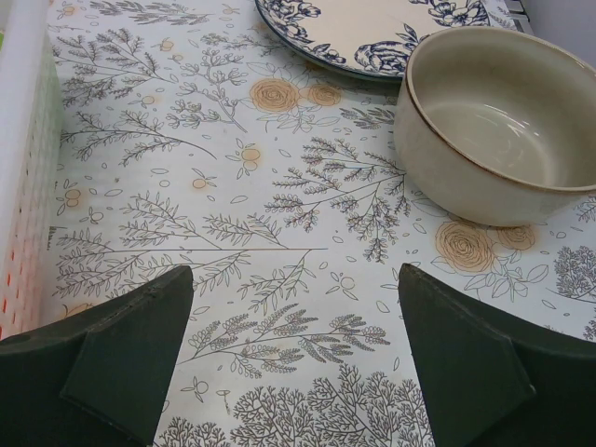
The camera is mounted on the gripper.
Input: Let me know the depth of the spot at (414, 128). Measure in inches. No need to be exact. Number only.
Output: 8
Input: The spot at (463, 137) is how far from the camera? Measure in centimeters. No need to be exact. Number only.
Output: 28
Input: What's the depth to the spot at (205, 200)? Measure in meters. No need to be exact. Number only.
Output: 0.24
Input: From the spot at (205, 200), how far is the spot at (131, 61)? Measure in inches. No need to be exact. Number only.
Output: 6
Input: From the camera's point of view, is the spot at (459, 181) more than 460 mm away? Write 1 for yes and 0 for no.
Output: 0
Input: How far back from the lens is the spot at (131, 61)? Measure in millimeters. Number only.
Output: 295
